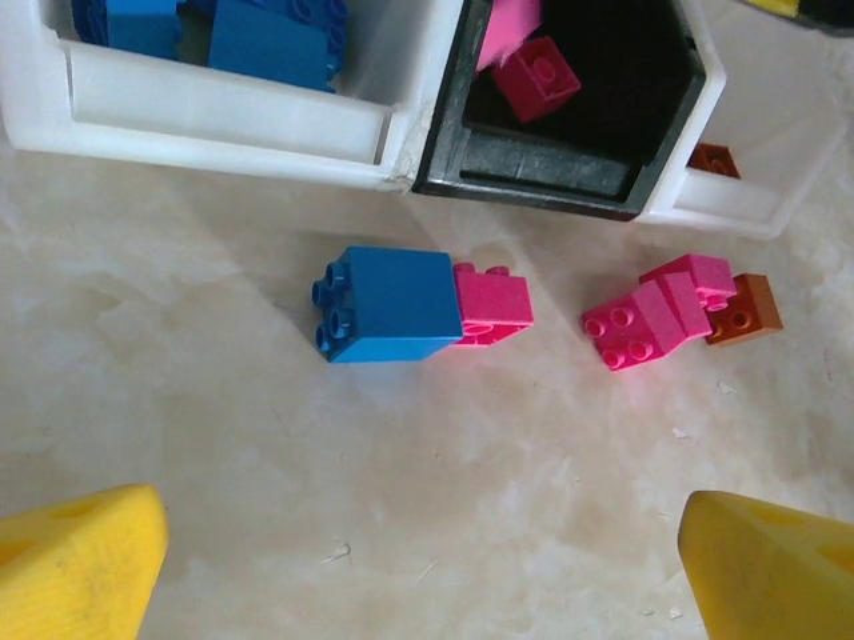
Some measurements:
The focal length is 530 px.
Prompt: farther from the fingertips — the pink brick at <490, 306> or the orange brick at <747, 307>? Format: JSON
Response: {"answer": "orange brick"}

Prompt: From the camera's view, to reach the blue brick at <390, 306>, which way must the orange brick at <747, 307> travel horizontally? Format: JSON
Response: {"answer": "left"}

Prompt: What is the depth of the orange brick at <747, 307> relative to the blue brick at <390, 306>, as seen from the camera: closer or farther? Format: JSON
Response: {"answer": "farther"}

